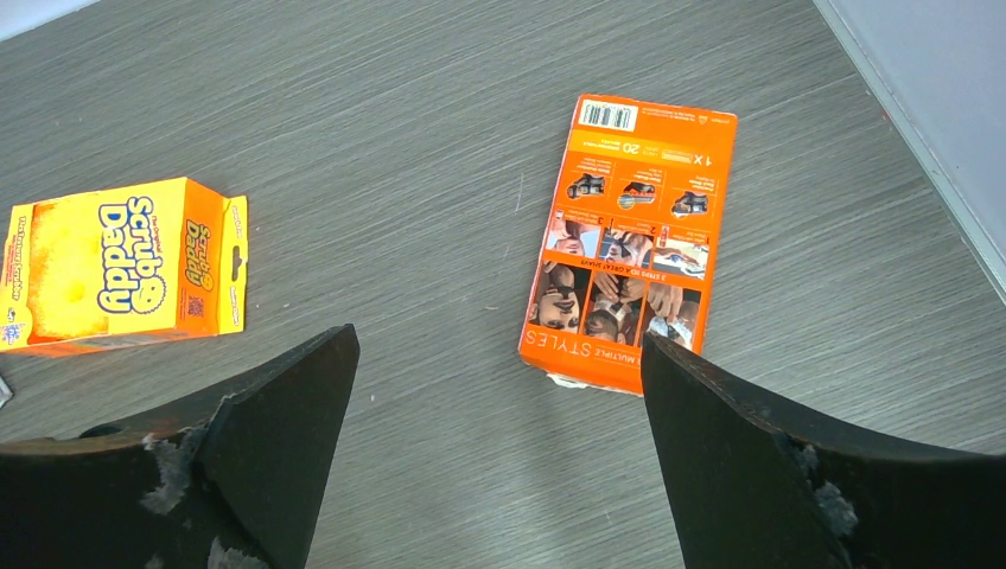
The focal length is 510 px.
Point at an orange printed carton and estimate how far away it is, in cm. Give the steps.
Pixel: (626, 260)
Edges: (604, 388), (648, 103)
Size in pixels = √((648 − 604)² + (388 − 103)²) = 288 px
Actual size ≈ 18.0 cm
Depth = focal length × actual size / size in pixels = 510 × 18.0 / 288 = 31.9 cm
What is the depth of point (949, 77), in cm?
30.4
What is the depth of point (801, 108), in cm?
33.7
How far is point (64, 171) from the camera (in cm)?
40.7
